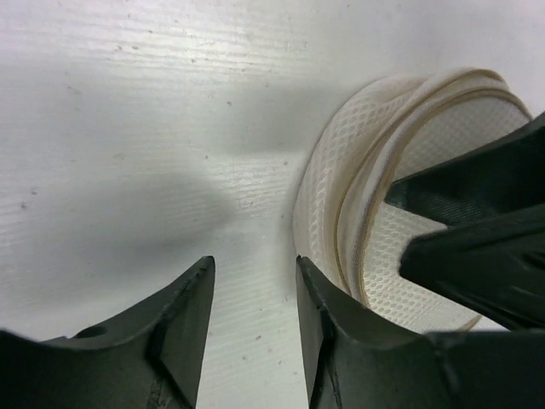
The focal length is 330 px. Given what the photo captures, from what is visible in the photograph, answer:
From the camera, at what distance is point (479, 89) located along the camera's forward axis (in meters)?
0.181

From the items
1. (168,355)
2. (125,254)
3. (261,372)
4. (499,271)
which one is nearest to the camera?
(168,355)

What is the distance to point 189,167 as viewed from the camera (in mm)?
156

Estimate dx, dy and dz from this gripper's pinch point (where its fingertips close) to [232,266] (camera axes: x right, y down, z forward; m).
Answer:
(-0.017, 0.008, 0.036)

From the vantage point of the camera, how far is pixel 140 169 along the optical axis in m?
0.146

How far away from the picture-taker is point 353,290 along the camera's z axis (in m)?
0.182

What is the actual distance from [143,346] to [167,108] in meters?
0.109

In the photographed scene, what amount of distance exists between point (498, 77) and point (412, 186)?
8.9cm

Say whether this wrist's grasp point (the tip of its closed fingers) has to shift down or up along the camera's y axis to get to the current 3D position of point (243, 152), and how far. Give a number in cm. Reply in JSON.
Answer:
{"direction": "up", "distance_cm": 5.2}

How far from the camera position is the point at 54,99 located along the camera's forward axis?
124 mm

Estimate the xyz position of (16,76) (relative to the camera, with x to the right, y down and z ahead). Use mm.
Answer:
(-93, -46, 117)

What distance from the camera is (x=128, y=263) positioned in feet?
0.509

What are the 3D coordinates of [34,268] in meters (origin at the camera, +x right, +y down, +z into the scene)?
(-0.102, 0.026, 0.137)

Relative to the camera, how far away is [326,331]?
0.076 meters

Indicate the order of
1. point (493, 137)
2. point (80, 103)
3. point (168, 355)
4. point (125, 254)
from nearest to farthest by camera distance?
point (168, 355)
point (80, 103)
point (125, 254)
point (493, 137)

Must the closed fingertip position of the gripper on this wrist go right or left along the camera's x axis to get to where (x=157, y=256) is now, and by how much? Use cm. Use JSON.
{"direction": "left", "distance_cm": 5.0}

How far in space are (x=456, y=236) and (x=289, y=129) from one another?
101 millimetres

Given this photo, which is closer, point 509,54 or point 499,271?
point 499,271

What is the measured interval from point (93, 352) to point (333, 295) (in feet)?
0.223

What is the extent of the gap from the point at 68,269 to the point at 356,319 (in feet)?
0.417

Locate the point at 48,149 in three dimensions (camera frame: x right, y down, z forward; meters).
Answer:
(-0.089, -0.022, 0.127)

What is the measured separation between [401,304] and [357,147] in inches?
3.95

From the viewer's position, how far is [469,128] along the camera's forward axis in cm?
18.7

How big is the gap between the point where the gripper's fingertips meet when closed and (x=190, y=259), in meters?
0.043

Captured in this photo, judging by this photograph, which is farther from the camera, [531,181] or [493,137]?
[493,137]

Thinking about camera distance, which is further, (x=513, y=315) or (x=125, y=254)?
(x=125, y=254)

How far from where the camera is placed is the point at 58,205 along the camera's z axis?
134 millimetres
